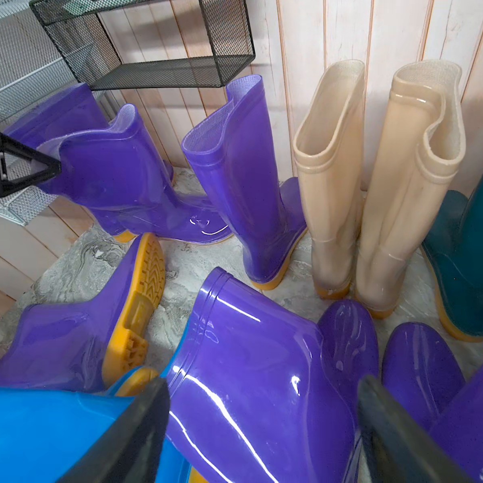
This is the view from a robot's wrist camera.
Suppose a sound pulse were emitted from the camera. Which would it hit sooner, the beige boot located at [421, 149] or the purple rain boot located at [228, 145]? The beige boot.
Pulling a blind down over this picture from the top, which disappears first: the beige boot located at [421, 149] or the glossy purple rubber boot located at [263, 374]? The beige boot.
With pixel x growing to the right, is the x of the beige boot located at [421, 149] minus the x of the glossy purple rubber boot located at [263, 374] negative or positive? Positive.
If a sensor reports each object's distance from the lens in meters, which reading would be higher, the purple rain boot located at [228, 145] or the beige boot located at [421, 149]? The purple rain boot.
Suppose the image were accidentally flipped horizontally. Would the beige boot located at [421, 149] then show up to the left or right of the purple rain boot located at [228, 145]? Left.
